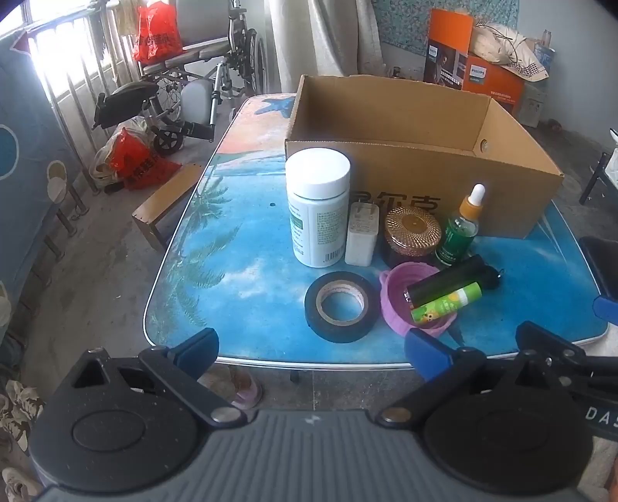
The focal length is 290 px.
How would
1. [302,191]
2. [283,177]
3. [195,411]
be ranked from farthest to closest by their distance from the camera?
1. [283,177]
2. [302,191]
3. [195,411]

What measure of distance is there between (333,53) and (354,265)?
1.216 metres

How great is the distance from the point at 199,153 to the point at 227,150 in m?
1.067

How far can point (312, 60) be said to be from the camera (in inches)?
44.97

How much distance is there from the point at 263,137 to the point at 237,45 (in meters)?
1.269

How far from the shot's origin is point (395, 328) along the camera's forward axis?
0.239m

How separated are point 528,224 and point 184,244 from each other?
1.418 feet

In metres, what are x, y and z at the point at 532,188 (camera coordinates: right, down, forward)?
(0.246, -0.083, 0.243)

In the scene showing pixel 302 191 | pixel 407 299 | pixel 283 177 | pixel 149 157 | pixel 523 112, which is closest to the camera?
pixel 302 191

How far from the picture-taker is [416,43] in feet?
4.869

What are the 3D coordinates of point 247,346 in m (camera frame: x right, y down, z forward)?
(-0.056, 0.074, 0.245)

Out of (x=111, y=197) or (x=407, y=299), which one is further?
(x=111, y=197)

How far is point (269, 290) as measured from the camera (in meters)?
0.281

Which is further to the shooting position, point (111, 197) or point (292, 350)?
point (111, 197)

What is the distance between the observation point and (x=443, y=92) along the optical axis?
363 mm

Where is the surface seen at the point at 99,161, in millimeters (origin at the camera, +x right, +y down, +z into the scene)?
(-1098, -528, 1133)

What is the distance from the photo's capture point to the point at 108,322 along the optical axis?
2.553ft

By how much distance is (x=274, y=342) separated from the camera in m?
0.248

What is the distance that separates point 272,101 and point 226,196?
339mm

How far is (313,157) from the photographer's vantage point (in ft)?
0.746

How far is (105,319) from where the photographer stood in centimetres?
78.5

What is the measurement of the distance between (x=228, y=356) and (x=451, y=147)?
1.565 feet

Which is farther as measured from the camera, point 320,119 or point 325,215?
point 320,119
